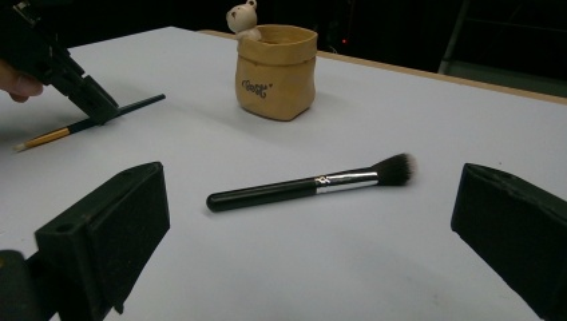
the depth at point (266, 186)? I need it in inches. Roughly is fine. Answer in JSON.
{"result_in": 8}
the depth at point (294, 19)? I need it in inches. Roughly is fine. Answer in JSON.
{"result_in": 59}
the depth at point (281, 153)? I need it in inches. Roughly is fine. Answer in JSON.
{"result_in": 10}
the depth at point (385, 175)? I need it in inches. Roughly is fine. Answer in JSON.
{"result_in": 8}
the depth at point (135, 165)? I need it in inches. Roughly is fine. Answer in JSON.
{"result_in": 9}
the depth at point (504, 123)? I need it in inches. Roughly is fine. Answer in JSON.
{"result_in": 12}
